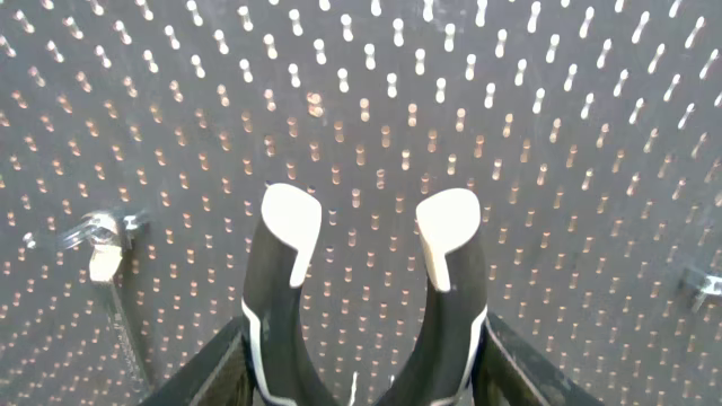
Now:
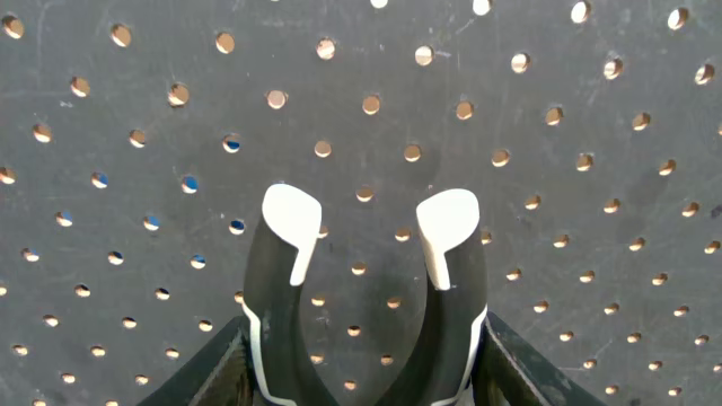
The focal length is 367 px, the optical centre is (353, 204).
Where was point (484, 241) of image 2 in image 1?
hidden
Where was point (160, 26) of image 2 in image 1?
[301, 162]
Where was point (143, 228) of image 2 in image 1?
hidden
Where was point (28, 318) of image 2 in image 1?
[212, 290]
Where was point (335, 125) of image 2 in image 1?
[377, 208]
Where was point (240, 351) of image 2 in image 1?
on the gripper
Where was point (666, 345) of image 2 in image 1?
[556, 332]
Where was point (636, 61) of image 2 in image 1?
[527, 186]
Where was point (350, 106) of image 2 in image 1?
[385, 200]
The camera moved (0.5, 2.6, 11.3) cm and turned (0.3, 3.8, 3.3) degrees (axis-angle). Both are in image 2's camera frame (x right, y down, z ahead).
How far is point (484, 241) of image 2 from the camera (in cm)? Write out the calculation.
Same point in image 1: hidden, so can't triangulate
Depth ≈ 12.1 cm
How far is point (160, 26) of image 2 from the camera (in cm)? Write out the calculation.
Same point in image 1: (301, 162)
Lens distortion: small
Corrected for the turn = (301, 162) rotated by (-0.3, -3.8, -3.3) degrees = (274, 167)
Disparity in y = 167 - 26 = 141 px
Pixels from centre = 167 - 204 = -37 px
Depth = (focal length · move down - pixels from centre · move ahead) / disparity = (367 · 2.6 - (-37) · 11.3) / 141 = (954.2 - (-418.1)) / 141 = 1372.3 / 141 = 9.7 cm
